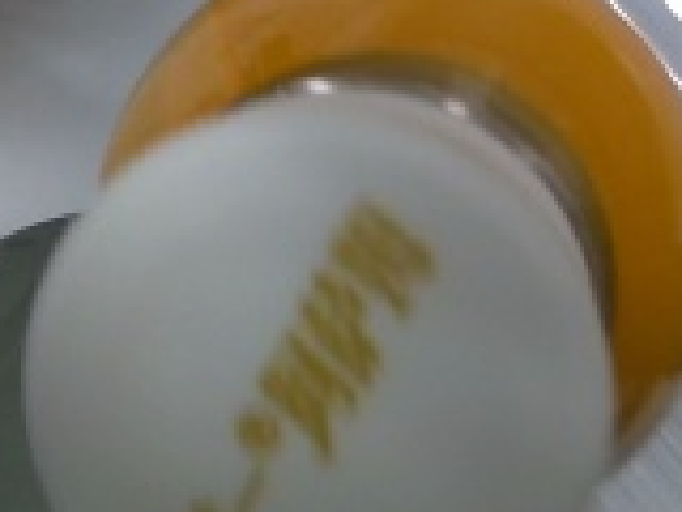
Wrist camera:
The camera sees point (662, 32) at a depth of 200 mm.
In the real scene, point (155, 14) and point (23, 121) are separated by 42 mm, point to point.
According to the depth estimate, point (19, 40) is 222 mm from the camera.
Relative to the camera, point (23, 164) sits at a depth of 228 mm.
